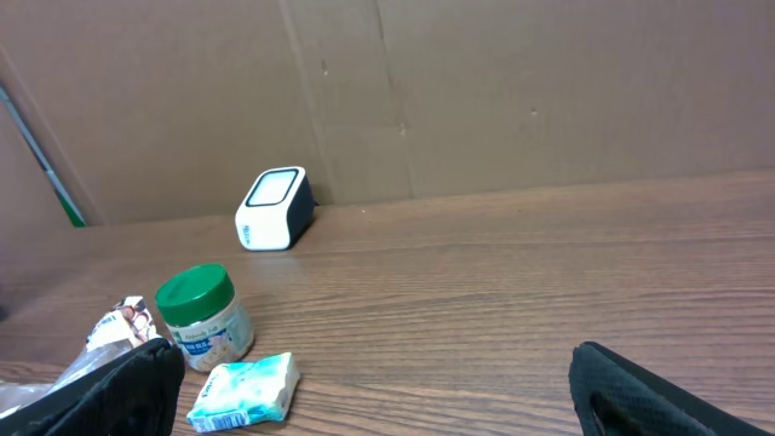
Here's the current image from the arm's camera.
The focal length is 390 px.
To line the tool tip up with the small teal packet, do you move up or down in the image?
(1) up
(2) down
(2)
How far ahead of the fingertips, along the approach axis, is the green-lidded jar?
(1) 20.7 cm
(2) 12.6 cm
(1)
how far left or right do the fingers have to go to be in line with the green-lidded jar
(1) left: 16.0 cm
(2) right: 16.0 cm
(1)
